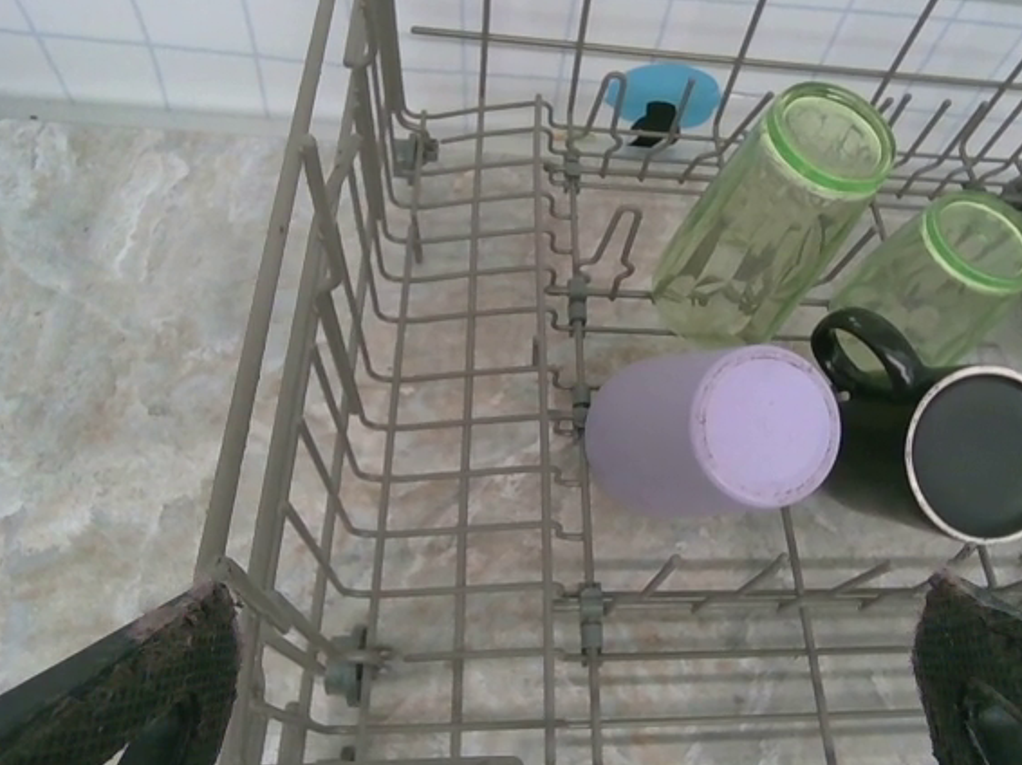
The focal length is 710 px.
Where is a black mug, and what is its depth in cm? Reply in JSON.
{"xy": [959, 451], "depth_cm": 30.9}
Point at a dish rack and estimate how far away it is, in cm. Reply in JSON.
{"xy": [470, 632], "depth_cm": 36.0}
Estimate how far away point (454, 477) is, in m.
0.39
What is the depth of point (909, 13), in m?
0.50
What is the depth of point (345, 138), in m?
0.31
